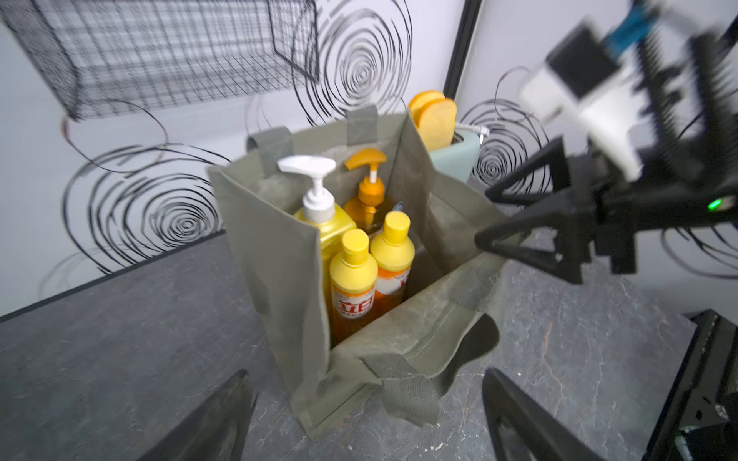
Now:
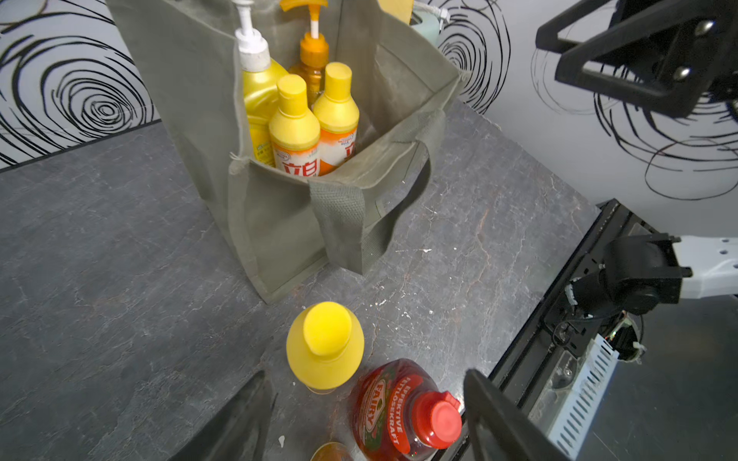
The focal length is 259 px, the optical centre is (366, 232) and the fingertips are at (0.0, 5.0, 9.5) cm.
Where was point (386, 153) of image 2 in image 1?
[448, 315]
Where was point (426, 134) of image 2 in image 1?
[490, 304]
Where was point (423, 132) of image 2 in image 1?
[486, 300]
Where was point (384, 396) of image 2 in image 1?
out of view
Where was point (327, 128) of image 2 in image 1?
[384, 267]
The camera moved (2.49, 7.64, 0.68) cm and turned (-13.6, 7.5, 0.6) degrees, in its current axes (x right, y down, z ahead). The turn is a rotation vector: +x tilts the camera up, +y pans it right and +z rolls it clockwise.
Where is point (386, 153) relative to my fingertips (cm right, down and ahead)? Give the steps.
In image 1: (448, 315)
Lens distortion: small, but non-square pixels can throw off triangulation
Depth by eye ≈ 23.6 cm
Right of the camera ≈ 1.9 cm
Down from the camera ≈ -6.8 cm
From the fingertips = (right, down, depth) − fingertips = (1.9, -6.8, 23.6) − (0.0, 5.0, 9.5) = (1.9, -11.8, 14.1) cm
Between the fingers? no
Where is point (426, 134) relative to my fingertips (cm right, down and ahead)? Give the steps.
In image 1: (490, 304)
Lens distortion: small, but non-square pixels can throw off triangulation
Depth by eye ≈ 21.8 cm
Right of the camera ≈ 5.0 cm
Down from the camera ≈ -7.8 cm
From the fingertips = (right, down, depth) − fingertips = (5.0, -7.8, 21.8) − (0.0, 5.0, 9.5) = (5.0, -12.8, 12.3) cm
Between the fingers? no
